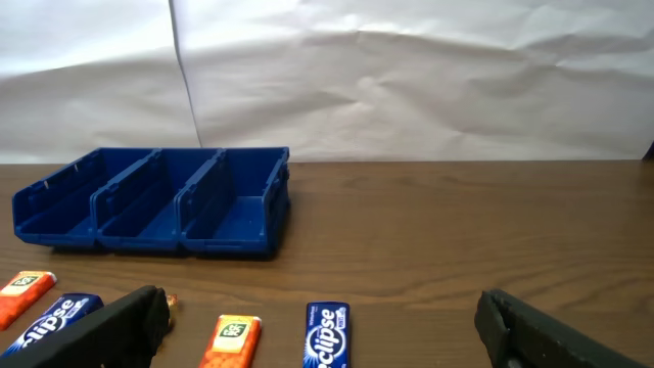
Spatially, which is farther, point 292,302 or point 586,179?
point 586,179

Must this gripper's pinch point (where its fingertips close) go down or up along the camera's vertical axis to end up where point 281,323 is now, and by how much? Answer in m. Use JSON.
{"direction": "down", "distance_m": 0.096}

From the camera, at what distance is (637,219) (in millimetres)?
434

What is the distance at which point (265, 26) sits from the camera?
1.705 feet

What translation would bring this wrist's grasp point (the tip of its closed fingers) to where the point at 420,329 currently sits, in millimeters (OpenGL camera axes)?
(85, -96, -198)

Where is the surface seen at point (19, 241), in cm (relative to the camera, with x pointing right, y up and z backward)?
(-40.5, -7.2, -44.1)

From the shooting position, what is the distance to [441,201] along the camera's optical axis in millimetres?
490

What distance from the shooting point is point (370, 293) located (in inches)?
13.27

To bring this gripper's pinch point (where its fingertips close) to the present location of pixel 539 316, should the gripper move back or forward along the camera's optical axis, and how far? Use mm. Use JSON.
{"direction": "back", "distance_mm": 22}

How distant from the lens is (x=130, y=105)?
597 mm

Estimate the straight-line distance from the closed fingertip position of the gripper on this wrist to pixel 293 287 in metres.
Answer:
0.26

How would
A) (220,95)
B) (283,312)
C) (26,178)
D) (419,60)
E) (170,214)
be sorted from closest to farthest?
(283,312) → (170,214) → (419,60) → (220,95) → (26,178)

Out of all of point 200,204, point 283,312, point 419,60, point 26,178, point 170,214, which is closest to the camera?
point 283,312

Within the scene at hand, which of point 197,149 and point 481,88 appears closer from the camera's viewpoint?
point 197,149

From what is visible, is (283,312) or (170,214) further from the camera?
(170,214)

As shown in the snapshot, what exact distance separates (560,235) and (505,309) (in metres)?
0.41

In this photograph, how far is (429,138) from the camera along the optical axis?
589 mm

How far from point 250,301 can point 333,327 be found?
0.328 feet

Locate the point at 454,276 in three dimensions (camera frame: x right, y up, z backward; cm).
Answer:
(13.7, -9.5, -35.4)

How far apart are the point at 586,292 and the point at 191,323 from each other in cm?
38.3

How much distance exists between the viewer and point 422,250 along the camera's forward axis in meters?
0.39

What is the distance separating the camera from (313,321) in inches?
11.11

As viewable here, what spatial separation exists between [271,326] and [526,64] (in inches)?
20.94

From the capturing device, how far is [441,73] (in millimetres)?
534

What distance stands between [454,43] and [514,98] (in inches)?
5.53

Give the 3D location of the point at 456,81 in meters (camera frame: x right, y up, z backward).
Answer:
(0.212, 0.171, -0.539)

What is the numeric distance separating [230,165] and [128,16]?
29.8cm
